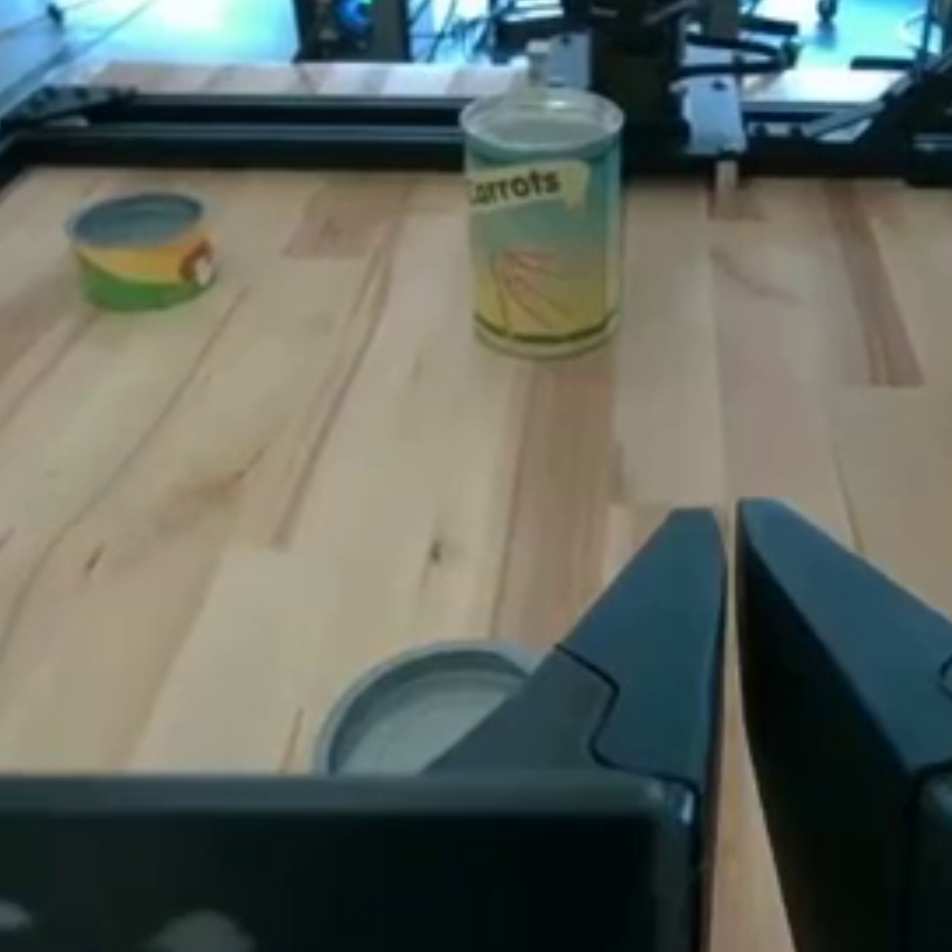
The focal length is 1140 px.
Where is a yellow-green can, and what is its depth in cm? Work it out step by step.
Location: (540, 131)
Opposite edges: (542, 89), (542, 355)
Apparent size = 355 − 89 = 266 px
Physical size ≈ 11.3 cm
Distance = focal length × physical size / apparent size = 1140 × 11.3 / 266 = 48.4 cm
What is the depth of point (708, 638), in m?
0.076
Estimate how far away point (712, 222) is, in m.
0.611
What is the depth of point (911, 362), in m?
0.498
